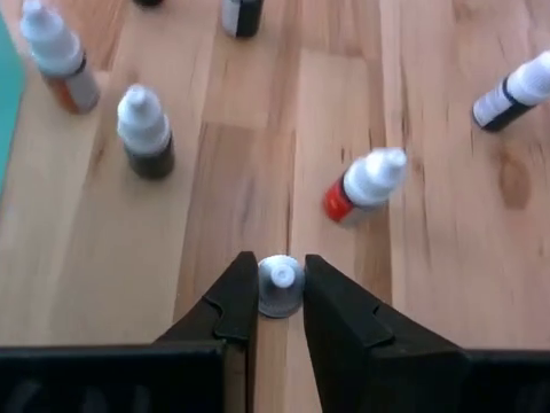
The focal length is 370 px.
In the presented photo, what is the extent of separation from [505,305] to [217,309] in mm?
148

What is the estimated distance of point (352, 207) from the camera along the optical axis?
5.70 inches

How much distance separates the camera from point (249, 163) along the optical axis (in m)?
0.17

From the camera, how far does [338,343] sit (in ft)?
0.24

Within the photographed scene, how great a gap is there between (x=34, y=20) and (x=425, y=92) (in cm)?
17.5

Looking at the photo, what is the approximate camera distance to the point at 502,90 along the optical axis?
178mm

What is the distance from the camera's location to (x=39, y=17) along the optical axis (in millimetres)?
118

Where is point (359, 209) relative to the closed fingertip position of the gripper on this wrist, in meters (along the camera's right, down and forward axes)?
(0.028, -0.019, 0.034)

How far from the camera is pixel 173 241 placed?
0.15 meters

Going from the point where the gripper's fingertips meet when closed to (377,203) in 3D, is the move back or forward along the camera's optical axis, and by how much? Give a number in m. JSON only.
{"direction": "forward", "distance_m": 0.028}

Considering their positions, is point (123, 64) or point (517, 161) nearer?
point (123, 64)

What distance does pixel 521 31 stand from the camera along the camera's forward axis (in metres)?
0.22

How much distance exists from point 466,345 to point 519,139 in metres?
0.11

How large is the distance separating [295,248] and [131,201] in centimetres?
7.0

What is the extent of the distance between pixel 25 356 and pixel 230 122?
147 mm

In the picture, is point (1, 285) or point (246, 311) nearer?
point (246, 311)

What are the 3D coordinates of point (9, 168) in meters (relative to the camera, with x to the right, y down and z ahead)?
(-0.108, -0.016, 0.144)

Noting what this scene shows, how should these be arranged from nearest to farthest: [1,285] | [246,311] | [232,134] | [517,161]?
1. [246,311]
2. [1,285]
3. [232,134]
4. [517,161]

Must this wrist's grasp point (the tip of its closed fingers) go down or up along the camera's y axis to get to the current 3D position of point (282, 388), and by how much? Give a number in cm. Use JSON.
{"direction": "down", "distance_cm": 4.7}

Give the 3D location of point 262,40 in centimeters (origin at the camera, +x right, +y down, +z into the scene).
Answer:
(-0.6, -8.4, 18.8)

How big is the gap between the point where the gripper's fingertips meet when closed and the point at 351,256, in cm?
5.7

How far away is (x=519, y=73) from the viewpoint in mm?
170

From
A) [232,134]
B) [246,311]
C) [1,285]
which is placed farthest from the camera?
[232,134]

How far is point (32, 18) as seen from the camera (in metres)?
0.12

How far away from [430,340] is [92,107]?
15.8 cm

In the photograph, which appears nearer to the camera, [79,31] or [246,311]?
[246,311]

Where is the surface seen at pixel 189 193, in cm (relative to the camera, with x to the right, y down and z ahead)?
(-3.6, -0.6, 15.5)
